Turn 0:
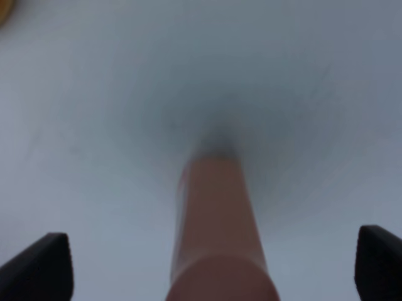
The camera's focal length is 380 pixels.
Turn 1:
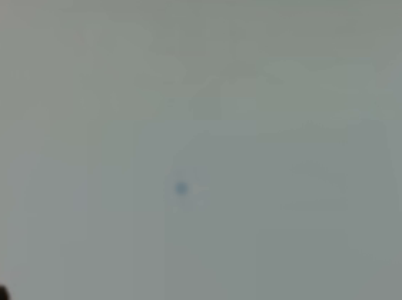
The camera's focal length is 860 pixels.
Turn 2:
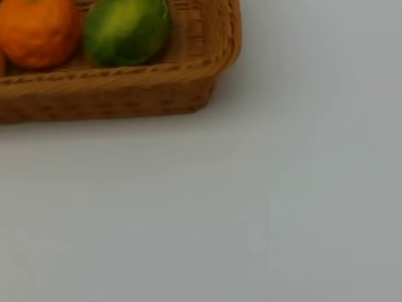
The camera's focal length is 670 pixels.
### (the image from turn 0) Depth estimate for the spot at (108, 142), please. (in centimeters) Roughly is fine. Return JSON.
{"result_cm": 18}

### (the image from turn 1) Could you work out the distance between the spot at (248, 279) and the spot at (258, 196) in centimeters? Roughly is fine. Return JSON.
{"result_cm": 4}

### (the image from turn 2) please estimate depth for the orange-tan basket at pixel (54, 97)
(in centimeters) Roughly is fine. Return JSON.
{"result_cm": 51}

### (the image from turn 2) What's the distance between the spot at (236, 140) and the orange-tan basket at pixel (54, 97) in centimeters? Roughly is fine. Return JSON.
{"result_cm": 14}

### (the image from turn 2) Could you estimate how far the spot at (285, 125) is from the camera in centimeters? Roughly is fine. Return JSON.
{"result_cm": 53}

